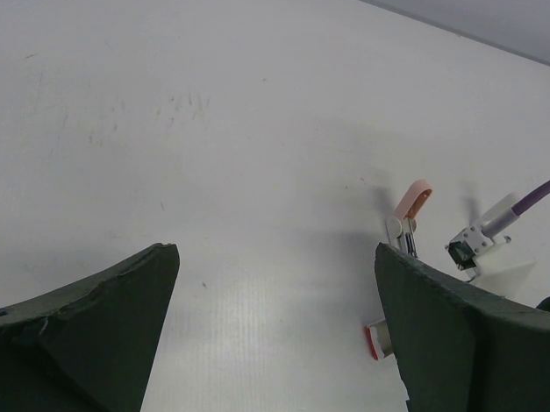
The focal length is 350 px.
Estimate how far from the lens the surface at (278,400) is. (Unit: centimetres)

about 34.3 centimetres

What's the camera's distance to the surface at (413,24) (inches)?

about 21.8 inches

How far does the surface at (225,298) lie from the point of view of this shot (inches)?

about 13.7 inches

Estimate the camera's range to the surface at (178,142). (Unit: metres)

about 0.372 metres

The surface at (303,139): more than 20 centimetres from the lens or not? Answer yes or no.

yes

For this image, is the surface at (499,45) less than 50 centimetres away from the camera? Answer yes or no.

no

